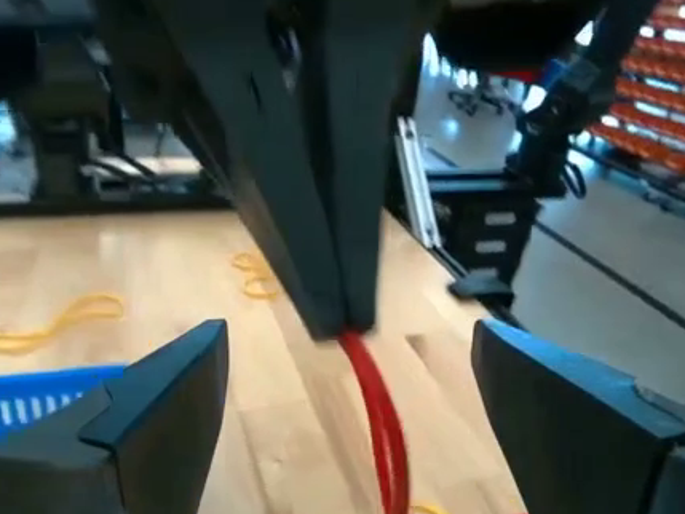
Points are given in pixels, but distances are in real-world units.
The segment joining the spot at (419, 31) and the spot at (133, 462) has a length of 95 millimeters.
The camera is separated from the spot at (559, 233) by 2729 millimeters.
The camera is separated from the spot at (133, 462) by 60 millimeters.
The spot at (178, 24) is at a depth of 86 millimeters.
From the viewpoint of this photo, the spot at (655, 162) is 3361 millimeters away.
Straight-line distance, the spot at (473, 502) to the spot at (475, 11): 245 millimeters.
For the spot at (473, 502) versus the spot at (419, 31), closer to the camera is the spot at (419, 31).
